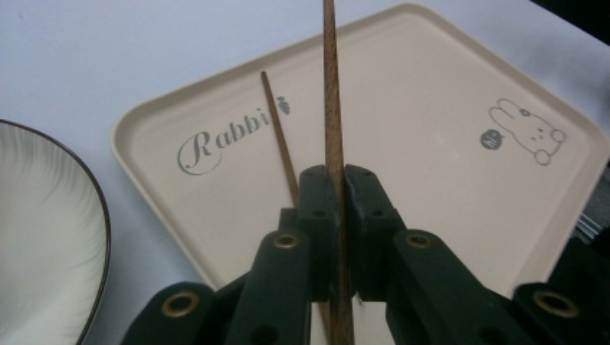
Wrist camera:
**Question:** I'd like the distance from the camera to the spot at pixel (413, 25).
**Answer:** 367 mm

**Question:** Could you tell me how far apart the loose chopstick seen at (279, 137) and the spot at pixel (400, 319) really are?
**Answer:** 181 mm

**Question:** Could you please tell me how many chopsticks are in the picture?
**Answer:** Two chopsticks

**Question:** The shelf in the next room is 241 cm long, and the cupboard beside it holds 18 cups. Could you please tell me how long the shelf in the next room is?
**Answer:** The shelf in the next room is 241 cm long.

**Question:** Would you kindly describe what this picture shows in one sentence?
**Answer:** A dark gripper holds a brown wooden chopstick above a beige tray printed with a rabbit, with another chopstick lying on the tray and part of a white plate at the left.

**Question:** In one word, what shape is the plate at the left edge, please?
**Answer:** Round

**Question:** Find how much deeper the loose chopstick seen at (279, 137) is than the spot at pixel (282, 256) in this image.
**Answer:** 171 mm

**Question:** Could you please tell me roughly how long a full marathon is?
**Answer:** About 42 kilometres

